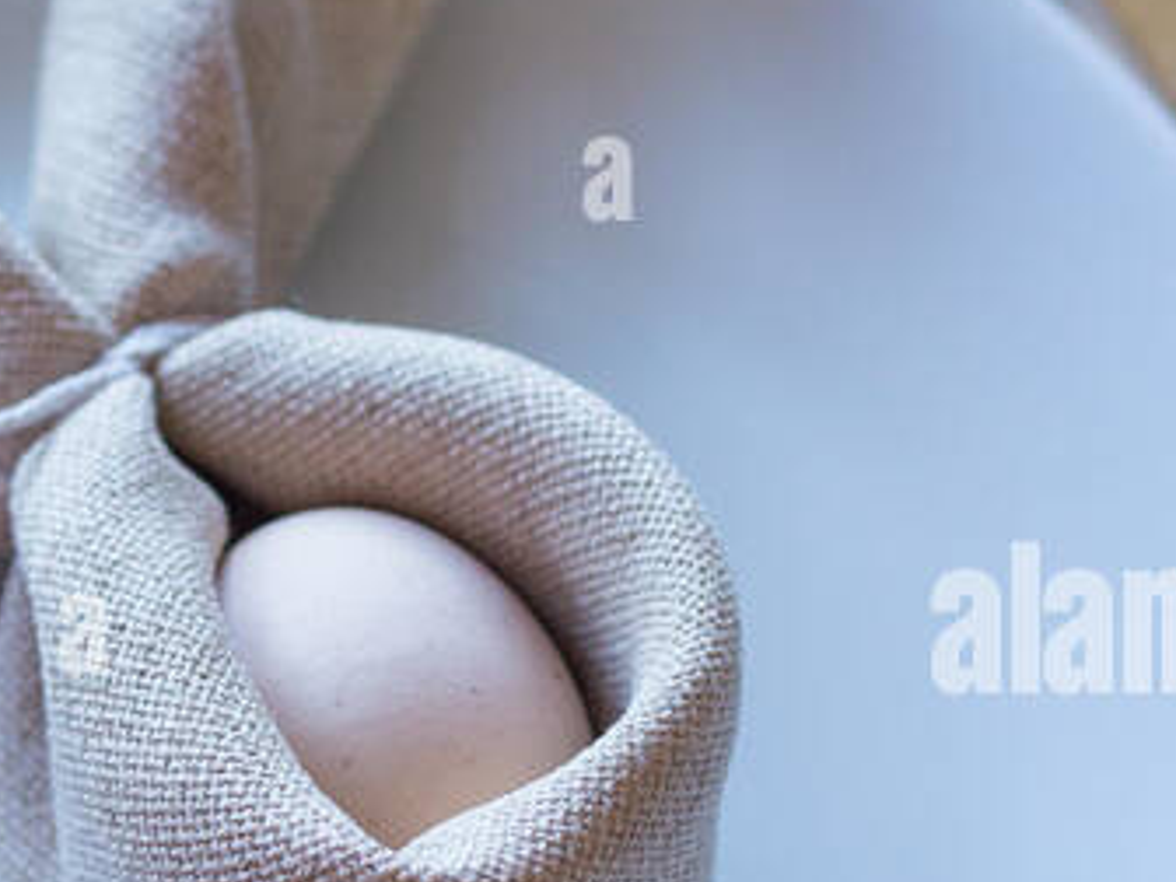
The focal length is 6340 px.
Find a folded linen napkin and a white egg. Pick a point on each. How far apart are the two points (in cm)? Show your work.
Folded linen napkin: pixel (78, 428), depth: about 66.7 cm
White egg: pixel (397, 666), depth: about 63.8 cm
Offset in the image plane: about 3.9 cm
Depth offset = 66.7 - 63.8 = 2.9 cm
Distance = sqrt(offset in the image plane^2 + depth offset^2) = sqrt(3.9^2 + 2.9^2) = 4.9 cm
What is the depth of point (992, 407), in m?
0.71
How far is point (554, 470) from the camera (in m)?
0.65
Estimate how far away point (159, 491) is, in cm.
65.7
